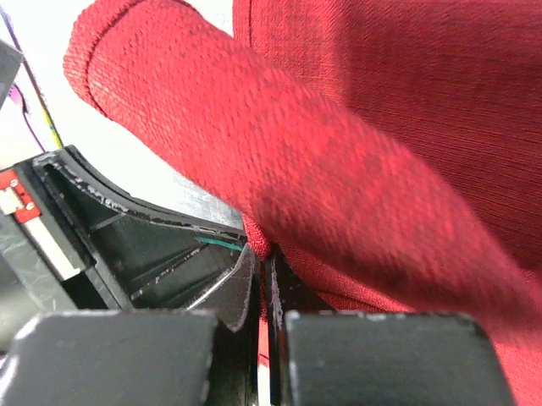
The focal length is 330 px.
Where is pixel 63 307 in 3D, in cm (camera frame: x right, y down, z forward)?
(-8.7, 4.4, 13.8)

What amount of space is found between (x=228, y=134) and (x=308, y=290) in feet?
0.183

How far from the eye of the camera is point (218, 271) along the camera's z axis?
0.195 metres

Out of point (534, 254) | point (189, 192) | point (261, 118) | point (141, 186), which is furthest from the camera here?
point (141, 186)

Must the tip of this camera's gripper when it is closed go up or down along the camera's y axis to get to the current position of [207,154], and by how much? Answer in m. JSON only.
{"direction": "up", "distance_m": 0.038}

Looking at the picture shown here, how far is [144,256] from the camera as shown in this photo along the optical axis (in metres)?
0.170

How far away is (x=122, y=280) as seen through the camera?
0.528 feet

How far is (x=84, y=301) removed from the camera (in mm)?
146

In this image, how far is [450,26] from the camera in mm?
122

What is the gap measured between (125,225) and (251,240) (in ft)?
0.234

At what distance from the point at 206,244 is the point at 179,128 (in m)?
0.088

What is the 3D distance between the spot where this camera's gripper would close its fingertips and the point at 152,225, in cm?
6.2

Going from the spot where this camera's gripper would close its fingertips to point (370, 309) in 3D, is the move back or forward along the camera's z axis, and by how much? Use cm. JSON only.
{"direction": "forward", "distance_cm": 3.2}

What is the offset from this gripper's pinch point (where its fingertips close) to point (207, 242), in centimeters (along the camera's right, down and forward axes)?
(-3.3, 0.1, 3.8)

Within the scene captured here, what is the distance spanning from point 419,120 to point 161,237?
135mm

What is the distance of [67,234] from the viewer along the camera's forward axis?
0.138 m

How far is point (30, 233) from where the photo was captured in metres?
0.130

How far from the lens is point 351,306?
0.612 feet

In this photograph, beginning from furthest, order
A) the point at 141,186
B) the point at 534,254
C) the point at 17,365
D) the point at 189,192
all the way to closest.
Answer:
1. the point at 141,186
2. the point at 189,192
3. the point at 534,254
4. the point at 17,365

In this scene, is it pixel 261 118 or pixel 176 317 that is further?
pixel 261 118

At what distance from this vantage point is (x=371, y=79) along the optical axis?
0.475ft

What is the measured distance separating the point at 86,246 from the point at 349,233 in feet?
0.382

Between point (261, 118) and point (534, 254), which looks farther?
point (534, 254)

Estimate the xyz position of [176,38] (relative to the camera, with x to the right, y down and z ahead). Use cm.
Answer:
(-3.2, -5.8, 11.5)

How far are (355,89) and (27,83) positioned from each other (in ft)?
1.105

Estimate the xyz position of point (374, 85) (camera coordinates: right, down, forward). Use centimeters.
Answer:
(4.6, -5.2, 14.5)

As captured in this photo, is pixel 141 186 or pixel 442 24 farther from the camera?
pixel 141 186
